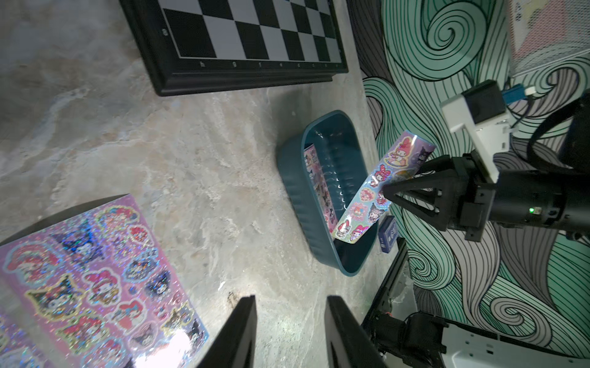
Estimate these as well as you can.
1. Find the real distance, not the image one, between the surface at (441, 214) and the surface at (59, 289). Reply in plain English.
The surface at (59, 289) lies at a distance from the surface at (441, 214) of about 372 mm.
2. Which has more distance from the camera: the surface at (365, 269) or the surface at (82, 318)? Reply in plain English.
Measured from the camera, the farther of the surface at (82, 318) and the surface at (365, 269) is the surface at (365, 269).
3. Tell me the distance between the camera and the surface at (441, 214). Reply in plain English.
The camera's distance to the surface at (441, 214) comes out to 246 mm.
4. is the camera less than 560 mm away from the surface at (268, 99)
Answer yes or no.
Yes.
5. Distance from camera to the surface at (248, 271): does it exceed 100 mm? Answer yes or no.
Yes.
6. How far is the surface at (354, 268) away from the surface at (365, 269)? Reply in plain English.
The direct distance between the surface at (354, 268) and the surface at (365, 269) works out to 175 mm.
7. From where this photo was taken, how far away is the surface at (59, 289)? Reply in plain English.
The surface at (59, 289) lies at roughly 159 mm from the camera.
